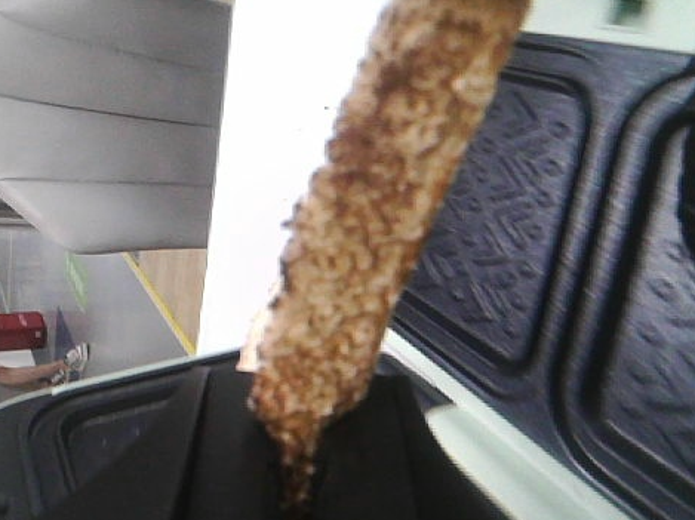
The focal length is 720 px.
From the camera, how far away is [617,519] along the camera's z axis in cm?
24.3

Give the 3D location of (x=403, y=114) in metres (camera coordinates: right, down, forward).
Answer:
(0.007, -0.018, 0.090)

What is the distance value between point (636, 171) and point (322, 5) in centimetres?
33.0

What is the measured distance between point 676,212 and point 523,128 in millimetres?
70

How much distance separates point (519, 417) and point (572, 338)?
4.0 cm

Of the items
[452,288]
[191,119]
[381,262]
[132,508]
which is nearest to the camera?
[132,508]

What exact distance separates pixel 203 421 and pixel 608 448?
0.19m

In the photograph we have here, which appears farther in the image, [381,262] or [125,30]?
[125,30]

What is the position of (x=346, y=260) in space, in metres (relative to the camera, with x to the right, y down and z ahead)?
(0.000, 0.000, 0.095)

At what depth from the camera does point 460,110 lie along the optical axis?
91 mm

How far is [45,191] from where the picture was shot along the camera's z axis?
1.28 meters

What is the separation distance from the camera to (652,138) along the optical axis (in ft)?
0.76

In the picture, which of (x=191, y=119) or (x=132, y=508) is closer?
(x=132, y=508)

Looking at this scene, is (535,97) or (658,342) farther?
(535,97)

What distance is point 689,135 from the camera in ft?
0.73

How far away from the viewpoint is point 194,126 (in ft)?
4.54

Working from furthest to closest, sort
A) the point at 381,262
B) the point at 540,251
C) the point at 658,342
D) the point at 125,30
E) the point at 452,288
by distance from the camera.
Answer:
the point at 125,30
the point at 452,288
the point at 540,251
the point at 658,342
the point at 381,262

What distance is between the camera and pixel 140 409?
301mm

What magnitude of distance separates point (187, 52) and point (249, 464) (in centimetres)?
126.5

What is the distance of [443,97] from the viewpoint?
3.52 inches

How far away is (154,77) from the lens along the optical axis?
1295mm

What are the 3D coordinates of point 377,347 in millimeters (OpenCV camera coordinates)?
(4, 12, 101)

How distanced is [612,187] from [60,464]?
0.22m
